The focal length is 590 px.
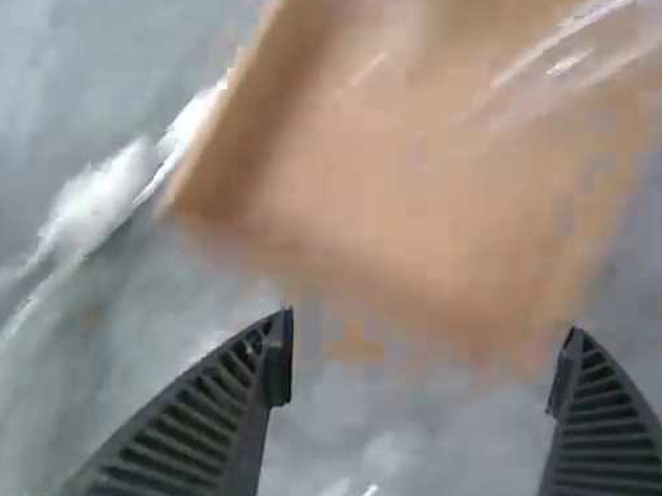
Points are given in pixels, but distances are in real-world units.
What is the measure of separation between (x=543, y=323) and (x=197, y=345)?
155mm

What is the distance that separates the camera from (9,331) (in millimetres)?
284

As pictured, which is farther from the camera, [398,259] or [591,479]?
[398,259]

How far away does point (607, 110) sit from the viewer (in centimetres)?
28.1

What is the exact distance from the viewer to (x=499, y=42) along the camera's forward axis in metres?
0.301

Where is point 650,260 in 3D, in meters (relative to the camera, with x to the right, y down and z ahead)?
(0.142, 0.006, 0.259)

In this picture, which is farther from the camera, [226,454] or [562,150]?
[562,150]

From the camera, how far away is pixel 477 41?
303 mm

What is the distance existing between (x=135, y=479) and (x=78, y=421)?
0.204 m

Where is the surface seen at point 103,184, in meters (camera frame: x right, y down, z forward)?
(-0.111, -0.031, 0.294)

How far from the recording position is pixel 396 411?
256mm

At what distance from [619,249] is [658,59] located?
0.327ft

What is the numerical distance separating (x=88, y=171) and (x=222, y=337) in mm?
109

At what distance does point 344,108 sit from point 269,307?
0.381 ft

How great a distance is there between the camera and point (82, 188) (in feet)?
0.969

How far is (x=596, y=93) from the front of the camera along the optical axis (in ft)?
0.933

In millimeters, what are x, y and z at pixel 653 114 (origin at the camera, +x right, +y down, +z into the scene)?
(153, -63, 276)

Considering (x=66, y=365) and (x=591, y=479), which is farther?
(x=66, y=365)

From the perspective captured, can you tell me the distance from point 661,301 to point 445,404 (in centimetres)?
10.5

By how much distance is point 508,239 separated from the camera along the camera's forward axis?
27.8cm

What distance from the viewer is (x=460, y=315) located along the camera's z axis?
0.273 metres
